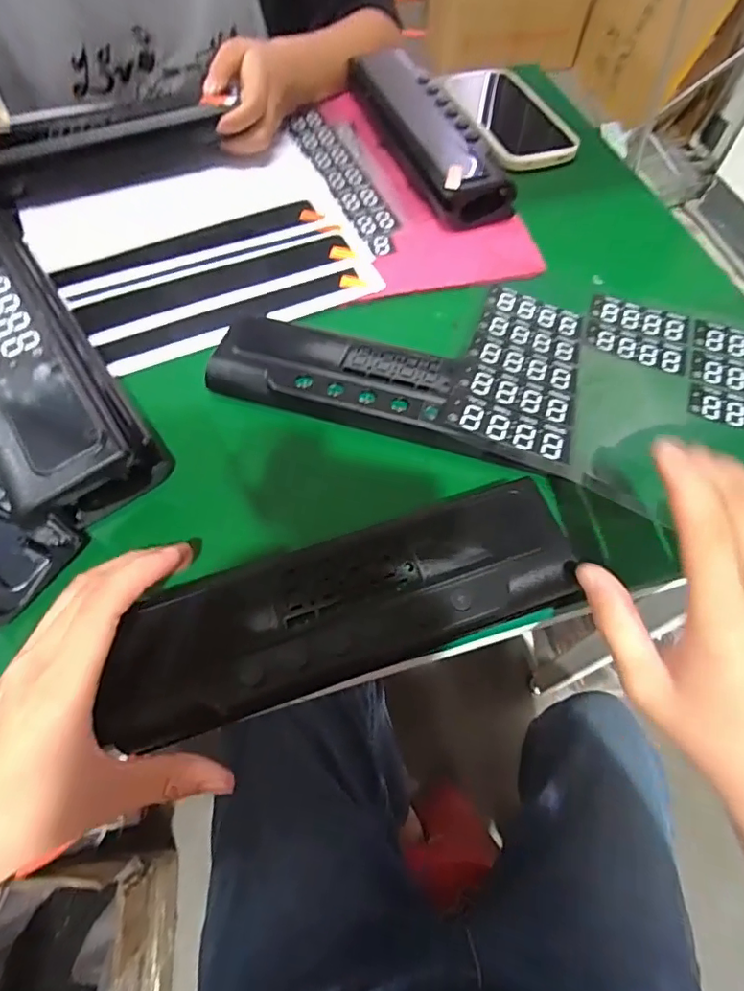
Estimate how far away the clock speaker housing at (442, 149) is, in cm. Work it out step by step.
Endpoints: (371, 54), (492, 223)
Physical span ≈ 19.2 cm
Span in pixels = √((492 - 371)² + (223 - 54)²) = 208 px
Focal length ≈ 540 px
Distance from the camera = focal length × physical span / span in pixels = 540 × 19.2 / 208 = 49.8 cm
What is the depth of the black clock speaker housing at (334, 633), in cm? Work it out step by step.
Endpoints: (94, 704), (567, 541)
Physical span ≈ 26.6 cm
Span in pixels = √((567 - 94)² + (704 - 541)²) = 500 px
Distance from the camera = focal length × physical span / span in pixels = 540 × 26.6 / 500 = 28.7 cm
